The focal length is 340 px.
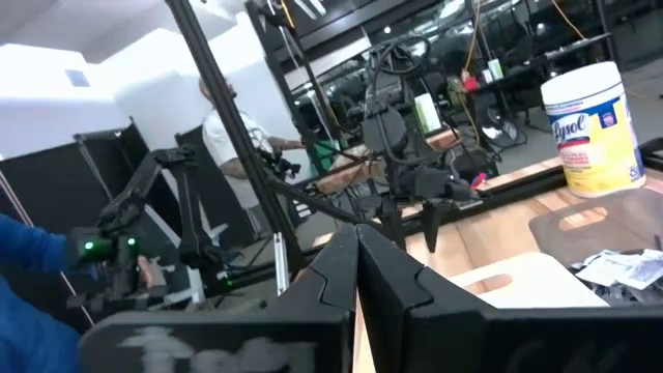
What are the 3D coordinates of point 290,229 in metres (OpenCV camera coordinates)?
(-0.094, 0.110, 0.815)

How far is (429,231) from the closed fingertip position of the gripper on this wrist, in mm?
464

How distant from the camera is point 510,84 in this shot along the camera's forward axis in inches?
160.63

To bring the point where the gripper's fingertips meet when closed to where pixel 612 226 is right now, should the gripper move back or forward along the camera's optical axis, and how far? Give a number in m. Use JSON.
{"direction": "forward", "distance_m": 0.320}

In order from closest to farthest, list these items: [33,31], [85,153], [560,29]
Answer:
[85,153]
[33,31]
[560,29]

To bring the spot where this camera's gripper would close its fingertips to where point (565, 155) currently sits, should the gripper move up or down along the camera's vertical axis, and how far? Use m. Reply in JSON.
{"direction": "up", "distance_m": 0.069}

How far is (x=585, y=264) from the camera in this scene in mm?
395

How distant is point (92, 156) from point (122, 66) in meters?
1.423

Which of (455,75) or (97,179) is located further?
(455,75)

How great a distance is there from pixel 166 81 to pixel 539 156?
3.899 metres

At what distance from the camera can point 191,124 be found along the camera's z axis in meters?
3.690

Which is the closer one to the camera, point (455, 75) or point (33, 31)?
point (33, 31)

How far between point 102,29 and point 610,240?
15.258ft

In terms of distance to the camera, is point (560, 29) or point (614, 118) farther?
point (560, 29)

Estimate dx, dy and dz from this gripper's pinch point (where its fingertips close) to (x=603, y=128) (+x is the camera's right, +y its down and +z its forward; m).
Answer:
(0.431, -0.107, 0.426)

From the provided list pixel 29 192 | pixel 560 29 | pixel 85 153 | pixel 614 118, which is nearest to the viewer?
pixel 614 118

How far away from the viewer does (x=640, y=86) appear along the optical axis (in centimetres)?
390.2

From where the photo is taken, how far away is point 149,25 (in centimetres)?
369.4

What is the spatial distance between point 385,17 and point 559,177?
162.98 inches

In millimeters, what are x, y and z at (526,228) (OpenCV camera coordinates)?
(346, 78, 585)

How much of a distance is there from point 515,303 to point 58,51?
4693 mm

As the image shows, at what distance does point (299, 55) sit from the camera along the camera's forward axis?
3.951 metres

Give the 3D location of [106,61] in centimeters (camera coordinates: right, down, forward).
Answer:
(-251.4, -137.7, 375.2)

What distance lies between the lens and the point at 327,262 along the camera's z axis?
0.078 metres

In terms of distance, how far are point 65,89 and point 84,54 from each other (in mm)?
661

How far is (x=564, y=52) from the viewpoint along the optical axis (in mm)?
3950

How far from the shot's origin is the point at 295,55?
398.8 centimetres
